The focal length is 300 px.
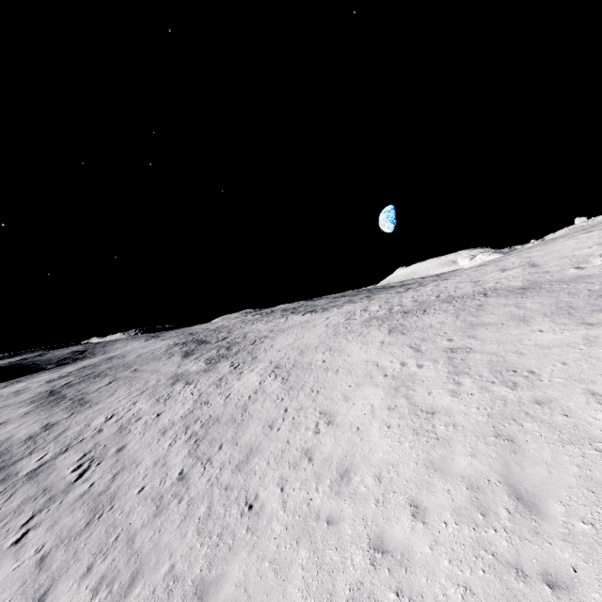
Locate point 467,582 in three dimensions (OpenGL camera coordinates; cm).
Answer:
(270, -455, -486)

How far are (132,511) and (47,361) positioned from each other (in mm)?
88764

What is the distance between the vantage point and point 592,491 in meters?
5.25

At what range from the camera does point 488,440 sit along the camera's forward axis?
7.24 meters

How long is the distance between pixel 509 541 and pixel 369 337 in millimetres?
13851

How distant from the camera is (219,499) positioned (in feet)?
30.6

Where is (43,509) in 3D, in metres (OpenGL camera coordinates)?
(-10.44, -8.46, -12.22)

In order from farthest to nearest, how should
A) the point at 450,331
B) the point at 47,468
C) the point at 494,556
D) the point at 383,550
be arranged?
the point at 47,468
the point at 450,331
the point at 383,550
the point at 494,556

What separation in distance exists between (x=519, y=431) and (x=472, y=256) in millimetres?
69427

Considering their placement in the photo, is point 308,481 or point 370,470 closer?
point 370,470

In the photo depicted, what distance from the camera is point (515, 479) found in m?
6.06

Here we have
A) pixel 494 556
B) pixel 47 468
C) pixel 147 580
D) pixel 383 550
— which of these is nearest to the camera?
pixel 494 556

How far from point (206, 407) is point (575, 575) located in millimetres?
15966

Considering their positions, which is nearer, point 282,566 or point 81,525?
point 282,566

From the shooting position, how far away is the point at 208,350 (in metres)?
35.9

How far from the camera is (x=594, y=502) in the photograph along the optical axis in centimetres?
508

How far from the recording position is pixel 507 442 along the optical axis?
22.8 ft

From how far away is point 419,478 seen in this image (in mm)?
7074

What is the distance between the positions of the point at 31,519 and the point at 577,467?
58.3 feet

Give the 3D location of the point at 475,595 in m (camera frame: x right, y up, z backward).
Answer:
(2.71, -4.58, -4.67)

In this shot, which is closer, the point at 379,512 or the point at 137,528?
the point at 379,512

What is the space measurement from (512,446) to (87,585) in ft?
37.3

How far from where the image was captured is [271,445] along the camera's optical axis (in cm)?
1106
